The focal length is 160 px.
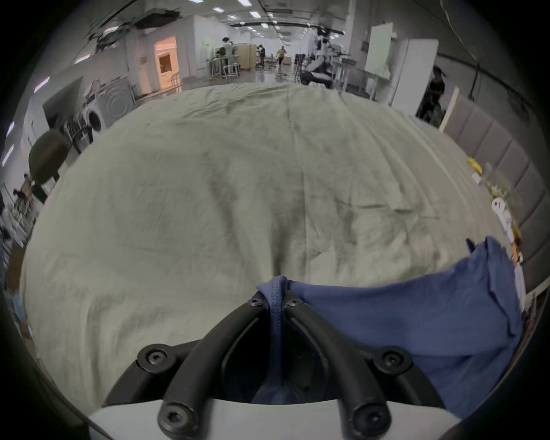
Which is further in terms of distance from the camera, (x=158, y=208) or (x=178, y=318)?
(x=158, y=208)

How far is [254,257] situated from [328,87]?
13.086 ft

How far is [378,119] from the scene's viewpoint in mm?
362

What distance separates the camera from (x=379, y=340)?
80 millimetres

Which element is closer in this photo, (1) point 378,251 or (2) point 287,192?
(1) point 378,251

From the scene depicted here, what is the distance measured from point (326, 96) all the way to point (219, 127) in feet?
1.440

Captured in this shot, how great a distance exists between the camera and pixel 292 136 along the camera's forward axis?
23.3 centimetres

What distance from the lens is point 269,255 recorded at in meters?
0.123

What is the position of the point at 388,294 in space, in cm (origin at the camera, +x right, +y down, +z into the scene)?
(9.1, 6.0, 10.3)

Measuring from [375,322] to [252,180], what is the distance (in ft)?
0.567

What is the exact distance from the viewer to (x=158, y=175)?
17.5 cm

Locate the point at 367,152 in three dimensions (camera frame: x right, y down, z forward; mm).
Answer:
(152, -113, 227)

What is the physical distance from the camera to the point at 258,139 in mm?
222

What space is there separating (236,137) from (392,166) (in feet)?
0.826

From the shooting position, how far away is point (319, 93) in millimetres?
477

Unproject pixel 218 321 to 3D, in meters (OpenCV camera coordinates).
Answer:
(-0.038, 0.068, 0.092)

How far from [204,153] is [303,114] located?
234 millimetres

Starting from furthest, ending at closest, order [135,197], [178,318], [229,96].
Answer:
[229,96]
[135,197]
[178,318]

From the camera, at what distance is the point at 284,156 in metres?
0.198

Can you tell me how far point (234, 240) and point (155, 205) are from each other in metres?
0.104

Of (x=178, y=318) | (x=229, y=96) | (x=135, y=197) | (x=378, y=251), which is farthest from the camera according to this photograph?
(x=229, y=96)

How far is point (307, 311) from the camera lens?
7.6cm

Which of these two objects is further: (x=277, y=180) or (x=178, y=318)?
(x=277, y=180)
